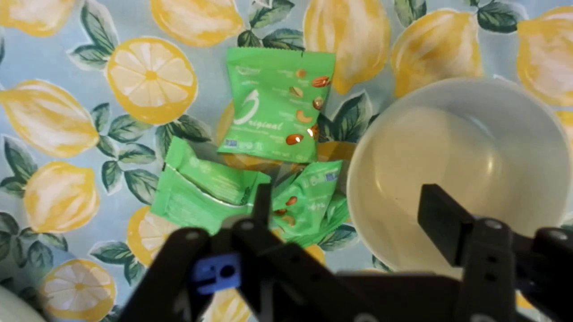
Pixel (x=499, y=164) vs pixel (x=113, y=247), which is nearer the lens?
pixel (x=499, y=164)
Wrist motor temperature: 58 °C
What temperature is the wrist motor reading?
58 °C
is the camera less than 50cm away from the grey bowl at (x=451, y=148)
Yep
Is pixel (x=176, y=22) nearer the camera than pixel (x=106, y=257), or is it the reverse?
pixel (x=176, y=22)
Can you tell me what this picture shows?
A dark gripper is held over a lemon-patterned cloth with a few green snack packets and a pale bowl on it.
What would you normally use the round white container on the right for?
It is normally used for holding or serving food.
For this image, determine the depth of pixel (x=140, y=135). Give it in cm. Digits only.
30.1
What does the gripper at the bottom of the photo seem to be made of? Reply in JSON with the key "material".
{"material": "plastic"}
